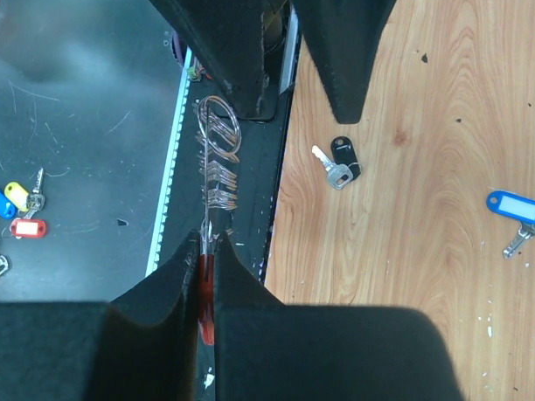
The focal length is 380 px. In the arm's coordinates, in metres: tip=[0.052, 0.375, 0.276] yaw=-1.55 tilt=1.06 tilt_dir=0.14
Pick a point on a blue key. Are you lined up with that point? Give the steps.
Blue key: at (507, 203)
Going straight down, the gripper lands at: (268, 251)
Gap right in the image ~ 0.226 m
Gap up in the image ~ 0.044 m
Image right, in the arm's axes = (cos(yaw), sin(yaw)) = (cos(-1.55), sin(-1.55)) = (0.021, -1.000)
Image up, in the arm's axes = (-sin(yaw), cos(yaw)) = (1.000, 0.021)
Move = gap right * image right + gap up * image up = 0.226 * (0.021, -1.000) + 0.044 * (1.000, 0.021) = (0.049, -0.225) m
New position = tip + move = (0.052, 0.375) + (0.049, -0.225) = (0.101, 0.150) m
Length of the move = sqrt(0.049**2 + (-0.225)**2) = 0.230 m
Lined up (within 0.02 m)? 0.230 >= 0.02, so no
